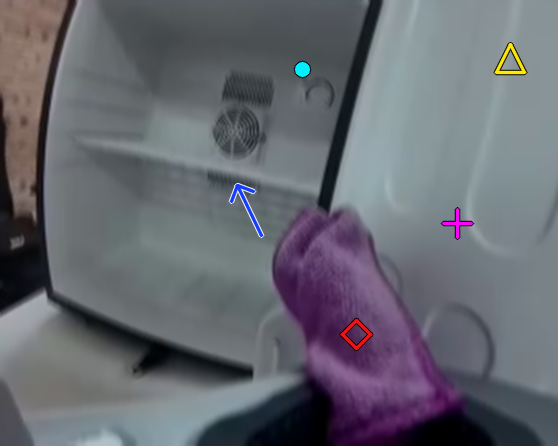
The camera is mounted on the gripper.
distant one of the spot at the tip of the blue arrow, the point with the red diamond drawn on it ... The spot at the tip of the blue arrow.
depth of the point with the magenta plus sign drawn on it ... 106 millimetres.
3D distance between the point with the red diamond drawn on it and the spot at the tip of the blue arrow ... 437 millimetres.
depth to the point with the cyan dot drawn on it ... 415 millimetres.
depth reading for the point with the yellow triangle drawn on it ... 82 millimetres.
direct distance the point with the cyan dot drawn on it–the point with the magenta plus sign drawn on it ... 397 millimetres.
